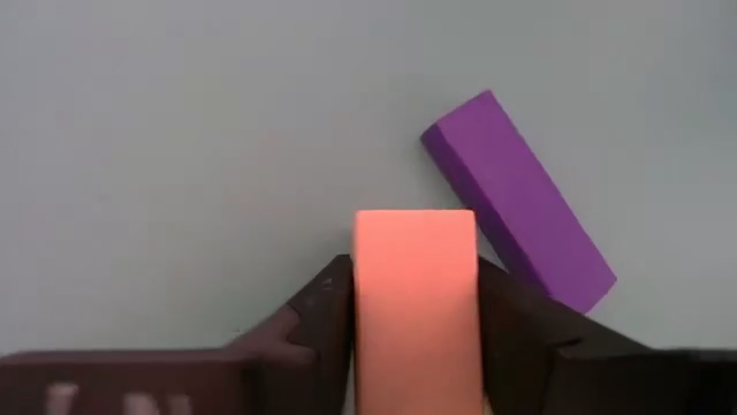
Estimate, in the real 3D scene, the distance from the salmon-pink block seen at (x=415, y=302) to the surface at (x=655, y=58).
153mm
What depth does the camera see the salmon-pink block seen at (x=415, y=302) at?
87mm
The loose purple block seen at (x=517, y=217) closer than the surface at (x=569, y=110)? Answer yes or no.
yes
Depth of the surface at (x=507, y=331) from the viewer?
74mm
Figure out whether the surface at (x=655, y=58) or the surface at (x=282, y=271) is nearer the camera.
the surface at (x=282, y=271)
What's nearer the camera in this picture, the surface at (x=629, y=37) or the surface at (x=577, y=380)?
the surface at (x=577, y=380)
